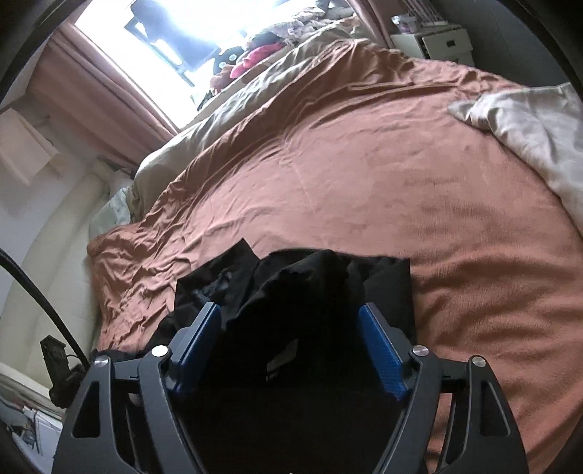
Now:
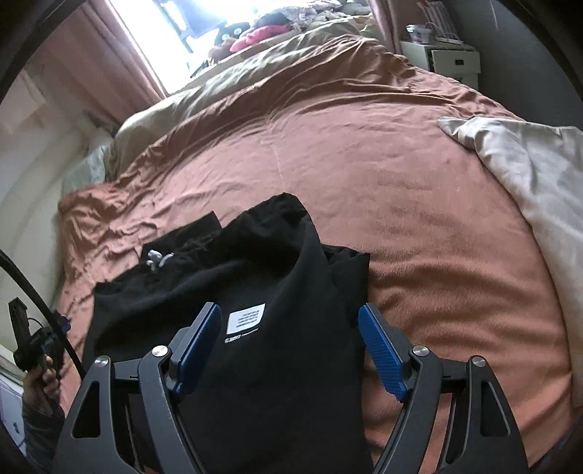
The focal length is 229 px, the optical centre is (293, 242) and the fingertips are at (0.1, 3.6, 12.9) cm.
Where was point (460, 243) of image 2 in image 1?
[496, 231]
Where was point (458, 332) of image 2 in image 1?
[507, 324]
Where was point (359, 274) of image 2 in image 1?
[402, 282]
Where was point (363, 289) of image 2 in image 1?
[408, 297]
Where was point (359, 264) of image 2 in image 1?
[400, 272]
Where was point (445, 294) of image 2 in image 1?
[490, 287]
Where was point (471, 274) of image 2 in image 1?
[512, 261]
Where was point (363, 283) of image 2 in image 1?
[407, 291]
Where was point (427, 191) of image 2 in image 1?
[455, 184]
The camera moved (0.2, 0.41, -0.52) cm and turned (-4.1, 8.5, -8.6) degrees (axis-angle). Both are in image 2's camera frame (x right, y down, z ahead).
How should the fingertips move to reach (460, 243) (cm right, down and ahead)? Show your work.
Same point in image 1: (496, 231)
Lens distortion: too large to triangulate
Depth by eye: about 19.5 cm
Right of the camera: about 17.7 cm
Down from the camera: about 0.1 cm
From the fingertips = (right, down, depth) - fingertips = (17.7, 0.1, 19.5) - (0.1, 3.6, 12.9) = (17.6, -3.5, 6.6) cm
Between the fingers? no
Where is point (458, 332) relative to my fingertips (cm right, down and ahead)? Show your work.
Same point in image 1: (507, 324)
Lens distortion: too large to triangulate
Depth by eye: about 15.1 cm
Right of the camera: about 14.5 cm
Down from the camera: about 7.9 cm
From the fingertips = (right, down, depth) - fingertips = (14.5, 7.9, 15.1) - (0.1, 3.6, 12.9) = (14.4, 4.3, 2.2) cm
Between the fingers? no
